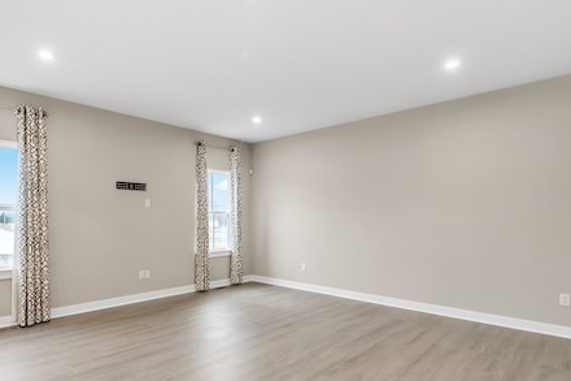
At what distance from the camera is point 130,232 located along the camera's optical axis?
16.6 ft

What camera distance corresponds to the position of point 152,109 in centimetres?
498

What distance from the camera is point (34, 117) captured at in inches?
161

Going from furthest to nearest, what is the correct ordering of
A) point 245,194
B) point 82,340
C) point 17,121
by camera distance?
point 245,194, point 17,121, point 82,340

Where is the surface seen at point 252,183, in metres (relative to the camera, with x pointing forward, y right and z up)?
(7.23, -0.72, 0.11)

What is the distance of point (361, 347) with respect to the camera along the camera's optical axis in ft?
11.5

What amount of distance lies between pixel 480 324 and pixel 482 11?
3471mm

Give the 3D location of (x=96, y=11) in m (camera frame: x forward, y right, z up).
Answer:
(2.60, -1.43, 1.33)

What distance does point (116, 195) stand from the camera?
492 centimetres

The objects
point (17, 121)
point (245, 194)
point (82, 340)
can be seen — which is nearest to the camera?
point (82, 340)

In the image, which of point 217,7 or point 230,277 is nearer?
point 217,7

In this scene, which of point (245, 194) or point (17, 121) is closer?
point (17, 121)

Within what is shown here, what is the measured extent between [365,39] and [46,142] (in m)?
3.90

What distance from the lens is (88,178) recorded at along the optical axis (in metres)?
4.62

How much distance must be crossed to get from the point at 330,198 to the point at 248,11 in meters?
3.80

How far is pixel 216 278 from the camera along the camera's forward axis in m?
6.38

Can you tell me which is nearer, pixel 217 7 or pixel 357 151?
pixel 217 7

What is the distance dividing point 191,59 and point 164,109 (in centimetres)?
174

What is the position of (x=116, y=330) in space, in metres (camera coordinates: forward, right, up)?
(3.69, -1.96, -1.62)

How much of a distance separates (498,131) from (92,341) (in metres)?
5.27

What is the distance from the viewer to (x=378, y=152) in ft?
18.5

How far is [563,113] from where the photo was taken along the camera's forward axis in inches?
169

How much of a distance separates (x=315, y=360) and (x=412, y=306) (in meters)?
2.48
